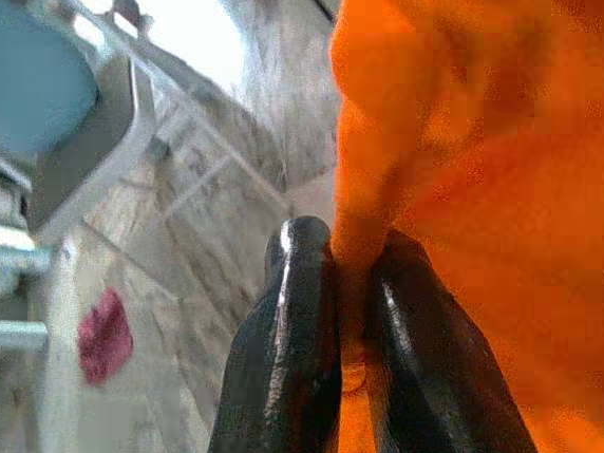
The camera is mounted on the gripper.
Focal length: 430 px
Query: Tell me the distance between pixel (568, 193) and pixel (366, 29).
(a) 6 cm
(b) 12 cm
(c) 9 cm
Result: a
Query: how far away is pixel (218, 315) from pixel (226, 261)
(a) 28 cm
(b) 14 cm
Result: b
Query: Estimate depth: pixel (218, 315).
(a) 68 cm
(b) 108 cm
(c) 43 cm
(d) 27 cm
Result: b
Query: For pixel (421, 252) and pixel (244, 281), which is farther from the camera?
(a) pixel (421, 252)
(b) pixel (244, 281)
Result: b
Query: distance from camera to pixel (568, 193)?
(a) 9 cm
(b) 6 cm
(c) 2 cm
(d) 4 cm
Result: a
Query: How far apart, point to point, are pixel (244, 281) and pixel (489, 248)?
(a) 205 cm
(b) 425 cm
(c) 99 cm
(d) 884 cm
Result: c
